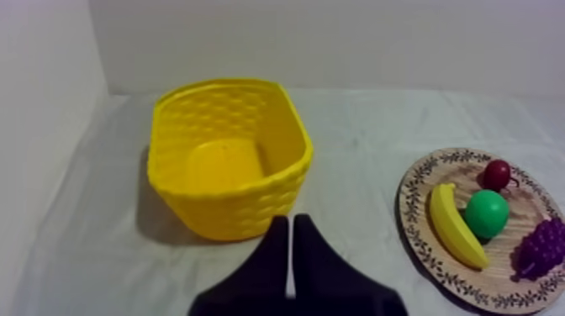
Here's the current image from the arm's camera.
**Measure the straight-line distance from the surface at column 269, row 197 to the surface at column 124, row 91. (in cm) A rough figure will do.**
Approximately 51 cm.

**How far away does the surface at column 316, row 71 sit from the point where this was shot, in cm? A rough figure will do.**
Approximately 68 cm.

**Report the depth value at the surface at column 319, row 177. (in cm) A rough figure will do.**
Approximately 50 cm.

**Any idea how far the surface at column 501, row 177 is from the surface at column 316, row 71, in cm? A rough figure will do.**
Approximately 43 cm.

**Is the surface at column 124, row 91 more remote from the camera than the surface at column 4, row 192? Yes or no?**
Yes.

**whether the surface at column 301, row 81 is farther from the viewer than the surface at column 269, row 197
Yes or no?**
Yes.

**If I'm looking through this camera, how far away is the surface at column 501, row 177, in cm? A rough figure will do.**
Approximately 45 cm.

**So how far is the surface at column 319, row 177 from the surface at column 301, row 81, in cm? A rough figure will do.**
Approximately 28 cm.

